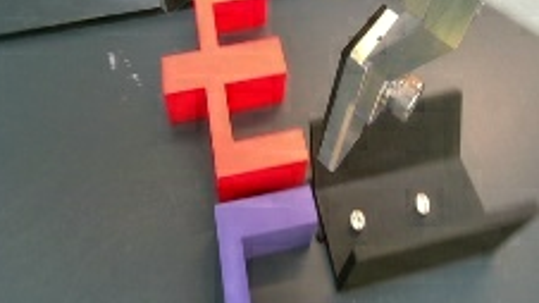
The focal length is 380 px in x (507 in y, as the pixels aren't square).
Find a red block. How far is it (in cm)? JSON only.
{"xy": [215, 82], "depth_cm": 29.8}
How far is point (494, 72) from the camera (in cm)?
33.7
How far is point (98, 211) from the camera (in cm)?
28.6
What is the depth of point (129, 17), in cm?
37.4
